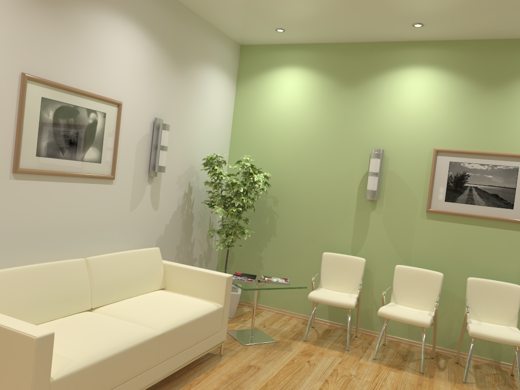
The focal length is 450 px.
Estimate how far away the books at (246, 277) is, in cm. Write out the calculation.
Edges: (232, 275), (256, 279)
Physical span: about 24.4 cm
Span in the image = sqrt((256 - 232)^2 + (279 - 275)^2) = 24 px
Depth = focal length * physical span / span in the image = 450 * 24.4 / 24 = 457.5 cm
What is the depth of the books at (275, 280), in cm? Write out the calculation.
Edges: (257, 278), (289, 281)
Physical span: about 33.1 cm
Span in the image = sqrt((289 - 257)^2 + (281 - 278)^2) = 32 px
Depth = focal length * physical span / span in the image = 450 * 33.1 / 32 = 465.5 cm
